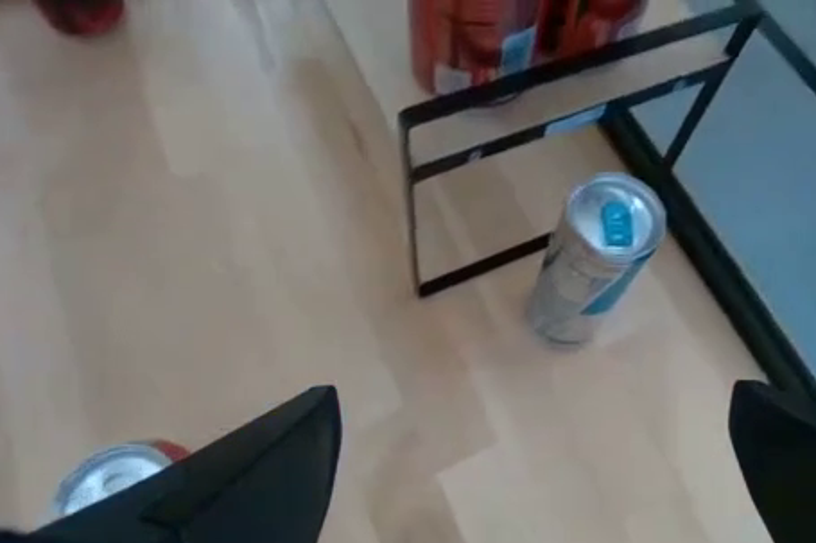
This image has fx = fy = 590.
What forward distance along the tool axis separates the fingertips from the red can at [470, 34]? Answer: Around 7.4 in to go.
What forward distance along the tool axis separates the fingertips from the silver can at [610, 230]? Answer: Around 8.0 in to go.
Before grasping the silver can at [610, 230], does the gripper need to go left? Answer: Nope.
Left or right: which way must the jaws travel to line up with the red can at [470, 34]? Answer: That's left.
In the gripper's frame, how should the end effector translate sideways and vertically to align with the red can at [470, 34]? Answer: It's 0.6 in to the left and 3.3 in up in the gripper's frame.
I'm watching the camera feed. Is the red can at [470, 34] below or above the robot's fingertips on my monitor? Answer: The red can at [470, 34] appears above the robot's fingertips in the photo.
